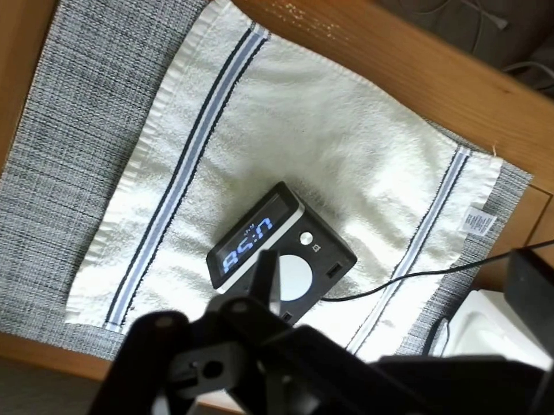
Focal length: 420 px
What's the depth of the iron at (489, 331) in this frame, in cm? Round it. 38cm
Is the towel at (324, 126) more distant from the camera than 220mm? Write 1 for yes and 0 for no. 1
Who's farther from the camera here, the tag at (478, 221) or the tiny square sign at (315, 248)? the tag
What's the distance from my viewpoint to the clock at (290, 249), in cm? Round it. 33cm
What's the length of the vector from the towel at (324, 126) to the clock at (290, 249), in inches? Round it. 5in
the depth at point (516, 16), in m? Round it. 1.01m
